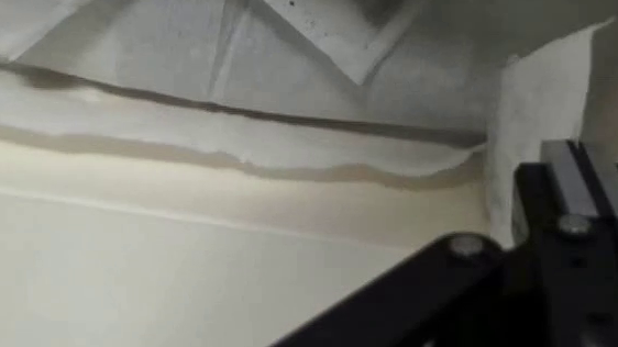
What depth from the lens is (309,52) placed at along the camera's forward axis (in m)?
0.259

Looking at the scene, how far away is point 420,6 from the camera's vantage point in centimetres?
25.5

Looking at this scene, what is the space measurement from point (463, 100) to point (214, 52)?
0.084m

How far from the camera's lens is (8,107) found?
26.8 cm

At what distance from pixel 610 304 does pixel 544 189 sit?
2.09 inches

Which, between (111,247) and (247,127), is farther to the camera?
(247,127)

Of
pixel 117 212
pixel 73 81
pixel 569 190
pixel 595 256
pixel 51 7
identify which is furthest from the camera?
pixel 73 81

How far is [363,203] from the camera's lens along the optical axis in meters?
0.252

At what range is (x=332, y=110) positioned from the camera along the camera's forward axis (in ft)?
0.905

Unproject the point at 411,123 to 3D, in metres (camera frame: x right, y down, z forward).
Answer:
(0.036, -0.017, 0.280)

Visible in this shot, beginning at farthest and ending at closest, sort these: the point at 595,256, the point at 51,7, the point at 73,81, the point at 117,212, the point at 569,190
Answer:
the point at 73,81
the point at 51,7
the point at 117,212
the point at 569,190
the point at 595,256

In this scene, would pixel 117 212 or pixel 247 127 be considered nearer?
pixel 117 212

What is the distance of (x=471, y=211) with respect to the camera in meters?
0.253

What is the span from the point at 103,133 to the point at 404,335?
17.7 cm

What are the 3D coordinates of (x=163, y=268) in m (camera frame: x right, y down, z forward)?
(-0.040, 0.026, 0.239)

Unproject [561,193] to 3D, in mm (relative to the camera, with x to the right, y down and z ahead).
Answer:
(46, 4, 142)

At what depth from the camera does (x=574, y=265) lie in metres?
0.116

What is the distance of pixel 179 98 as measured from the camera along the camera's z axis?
27.9 centimetres

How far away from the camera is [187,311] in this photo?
24.2 centimetres

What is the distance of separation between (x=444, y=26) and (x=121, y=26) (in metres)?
0.102

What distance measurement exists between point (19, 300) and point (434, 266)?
0.530 feet

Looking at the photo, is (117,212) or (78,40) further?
(78,40)

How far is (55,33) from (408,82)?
0.368 feet
